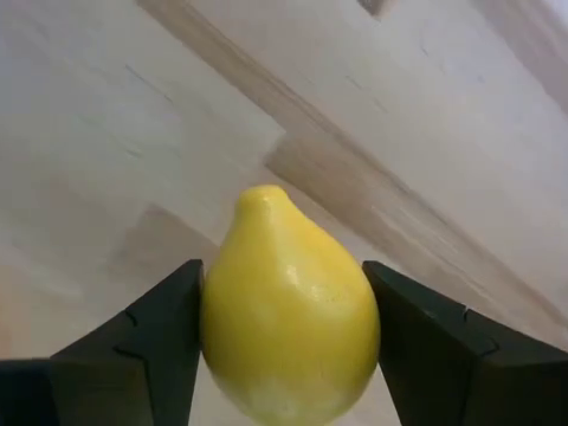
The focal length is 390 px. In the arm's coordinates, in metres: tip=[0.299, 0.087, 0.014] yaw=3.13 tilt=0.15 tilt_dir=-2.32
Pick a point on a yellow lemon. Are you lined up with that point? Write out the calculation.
Yellow lemon: at (286, 326)
Going straight down, the gripper lands at: (292, 277)
Error right in the picture ≈ -0.007 m
Error up in the picture ≈ 0.003 m
Picture right, in the arm's axes = (cos(yaw), sin(yaw)) = (cos(3.13), sin(3.13)) = (-1.000, 0.012)
Picture up, in the arm's axes = (-sin(yaw), cos(yaw)) = (-0.012, -1.000)
Move = error right × picture right + error up × picture up = -0.007 × (-1.000, 0.012) + 0.003 × (-0.012, -1.000) = (0.007, -0.003) m
New position = tip + move = (0.299, 0.087) + (0.007, -0.003) = (0.306, 0.084) m
Length of the move = √(0.007² + (-0.003)²) = 0.008 m
Lined up (within 0.02 m)? 0.008 < 0.02, so yes
